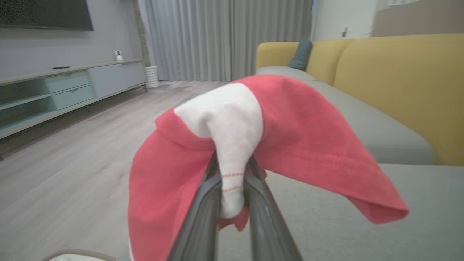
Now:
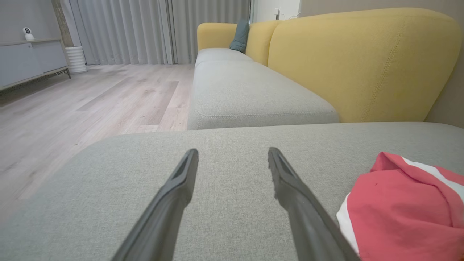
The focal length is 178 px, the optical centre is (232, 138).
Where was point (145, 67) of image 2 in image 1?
[206, 84]
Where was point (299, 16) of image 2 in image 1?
[373, 34]
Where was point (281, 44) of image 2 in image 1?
[353, 65]
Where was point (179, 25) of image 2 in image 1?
[239, 45]
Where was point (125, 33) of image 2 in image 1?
[191, 54]
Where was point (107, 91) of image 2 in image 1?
[176, 105]
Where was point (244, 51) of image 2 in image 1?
[305, 69]
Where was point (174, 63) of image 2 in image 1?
[231, 80]
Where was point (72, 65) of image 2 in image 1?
[148, 81]
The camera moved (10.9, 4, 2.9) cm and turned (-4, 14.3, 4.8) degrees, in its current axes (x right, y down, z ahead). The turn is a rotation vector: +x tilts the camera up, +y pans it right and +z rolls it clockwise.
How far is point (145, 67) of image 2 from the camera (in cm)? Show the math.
Same point in image 1: (206, 84)
Lens distortion: small
Without the rotation = (206, 84) rotated by (4, -14.3, -4.8) degrees = (151, 70)
Disparity in x = 151 - 145 = 6 px, too small to triangulate
Depth by eye ≈ 306.0 cm
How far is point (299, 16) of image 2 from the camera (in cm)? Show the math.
Same point in image 1: (373, 34)
Lens distortion: too large to triangulate
Depth by eye ≈ 158.5 cm
